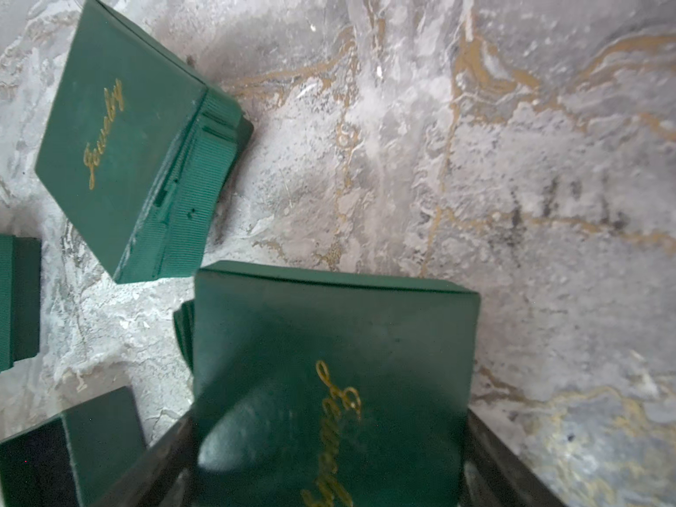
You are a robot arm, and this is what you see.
The distance from the fingertips to the dark green cardboard box at (333, 361) is 2.6 cm.
